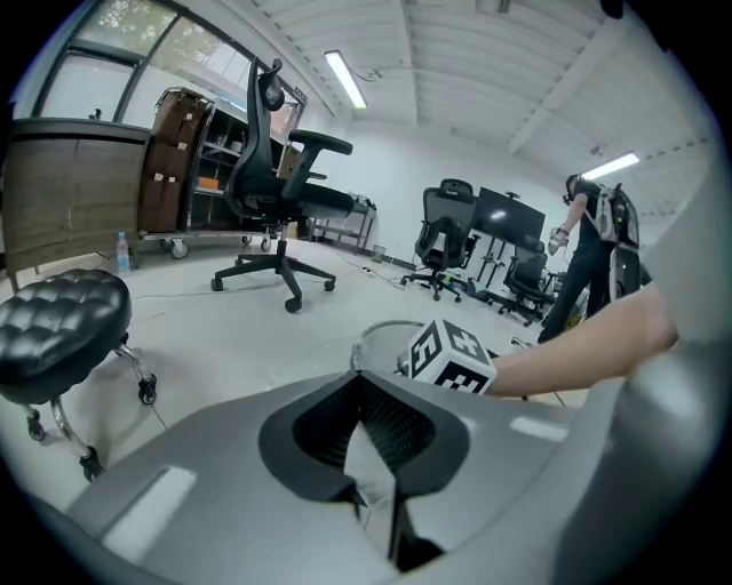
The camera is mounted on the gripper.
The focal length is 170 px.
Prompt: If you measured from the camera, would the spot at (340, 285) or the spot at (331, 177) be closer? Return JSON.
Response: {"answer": "spot at (340, 285)"}

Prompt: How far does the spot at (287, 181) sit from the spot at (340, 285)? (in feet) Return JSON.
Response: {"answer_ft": 2.6}

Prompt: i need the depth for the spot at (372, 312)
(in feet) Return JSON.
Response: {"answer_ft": 3.1}

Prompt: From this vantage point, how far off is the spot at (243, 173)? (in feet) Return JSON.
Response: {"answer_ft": 1.6}

